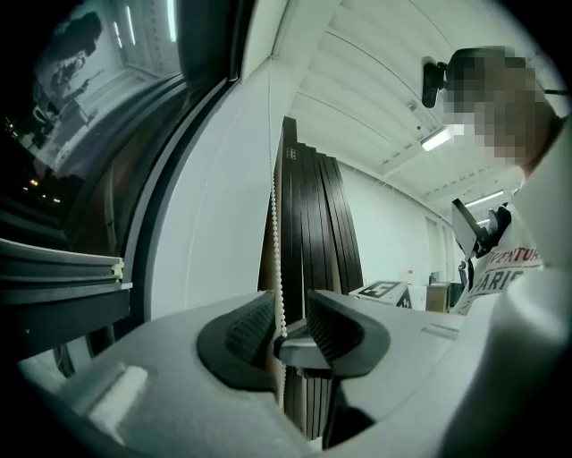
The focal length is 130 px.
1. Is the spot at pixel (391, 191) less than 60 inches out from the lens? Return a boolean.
False
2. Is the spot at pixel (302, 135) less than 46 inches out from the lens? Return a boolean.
False
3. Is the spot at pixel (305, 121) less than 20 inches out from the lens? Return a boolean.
False
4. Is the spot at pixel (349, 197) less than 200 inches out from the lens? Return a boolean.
True
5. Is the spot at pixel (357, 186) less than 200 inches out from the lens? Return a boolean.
True
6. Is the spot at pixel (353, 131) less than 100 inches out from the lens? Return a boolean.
True
